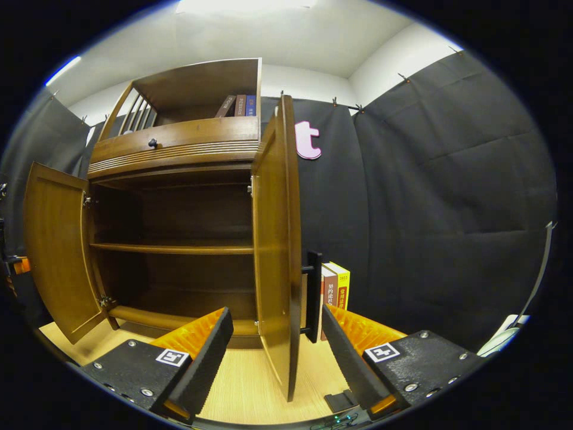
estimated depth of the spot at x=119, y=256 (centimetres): 48.8
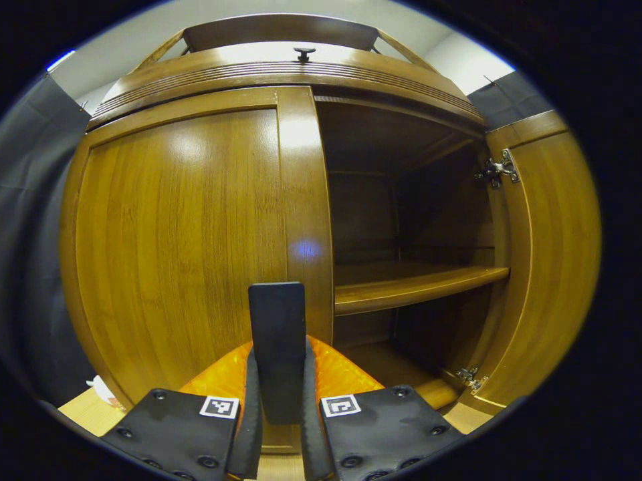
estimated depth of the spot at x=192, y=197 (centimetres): 13.1
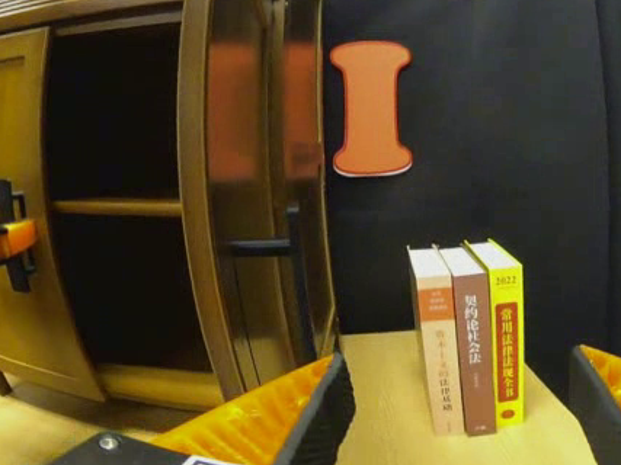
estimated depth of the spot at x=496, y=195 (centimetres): 89.8
